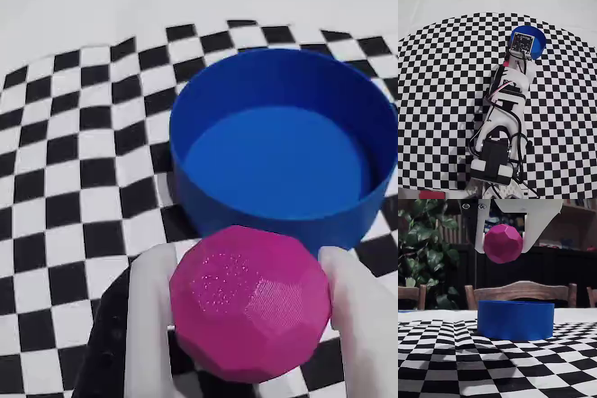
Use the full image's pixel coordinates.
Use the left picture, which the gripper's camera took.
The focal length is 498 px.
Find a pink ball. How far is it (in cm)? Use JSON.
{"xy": [250, 301], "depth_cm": 9.7}
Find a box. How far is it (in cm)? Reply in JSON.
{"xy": [284, 145], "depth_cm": 25.4}
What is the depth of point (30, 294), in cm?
19.7
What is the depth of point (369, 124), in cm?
24.2
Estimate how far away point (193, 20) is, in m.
0.32
